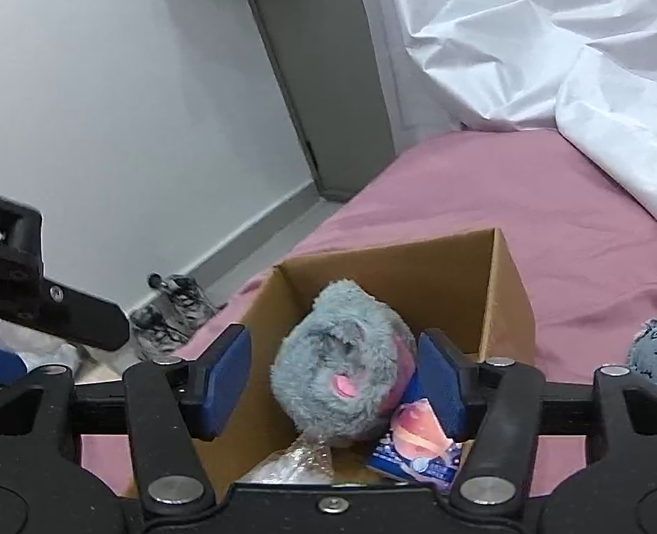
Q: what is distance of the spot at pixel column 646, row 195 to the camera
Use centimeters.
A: 39.0 centimeters.
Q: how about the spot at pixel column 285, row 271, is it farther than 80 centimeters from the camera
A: No.
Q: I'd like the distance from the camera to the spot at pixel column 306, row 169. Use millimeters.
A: 1790 millimeters.
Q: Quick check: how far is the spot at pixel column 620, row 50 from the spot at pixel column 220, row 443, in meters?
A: 0.631 meters.
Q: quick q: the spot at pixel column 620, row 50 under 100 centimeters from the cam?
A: Yes.
